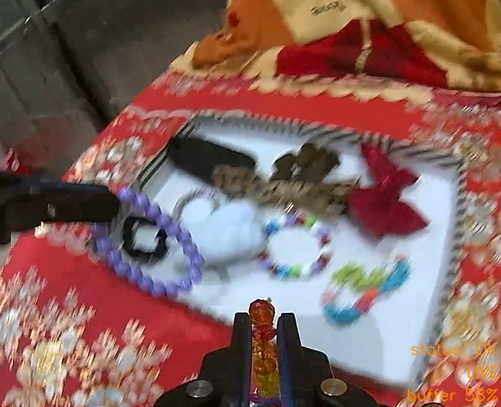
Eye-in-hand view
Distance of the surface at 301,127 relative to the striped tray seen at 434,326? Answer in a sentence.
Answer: As the crow flies, the striped tray seen at 434,326 to the surface at 301,127 is 0.252 meters.
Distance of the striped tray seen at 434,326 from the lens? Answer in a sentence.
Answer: The striped tray seen at 434,326 is at a depth of 0.196 meters.
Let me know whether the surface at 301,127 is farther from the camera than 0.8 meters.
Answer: No
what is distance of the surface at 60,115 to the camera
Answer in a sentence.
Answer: The distance from the camera to the surface at 60,115 comes out to 1.383 meters.
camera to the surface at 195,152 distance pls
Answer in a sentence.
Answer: In camera coordinates, the surface at 195,152 has a depth of 0.372 meters.
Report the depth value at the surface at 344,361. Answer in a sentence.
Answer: The camera sees the surface at 344,361 at a depth of 0.218 meters.
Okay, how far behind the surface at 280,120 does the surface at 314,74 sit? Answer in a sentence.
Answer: Subtracting the depth of the surface at 280,120 from that of the surface at 314,74 gives 0.120 meters.
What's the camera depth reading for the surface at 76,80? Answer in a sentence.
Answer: The range from the camera to the surface at 76,80 is 1.175 meters.
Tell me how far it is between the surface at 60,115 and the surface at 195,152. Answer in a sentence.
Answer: The actual distance between the surface at 60,115 and the surface at 195,152 is close to 1.384 meters.
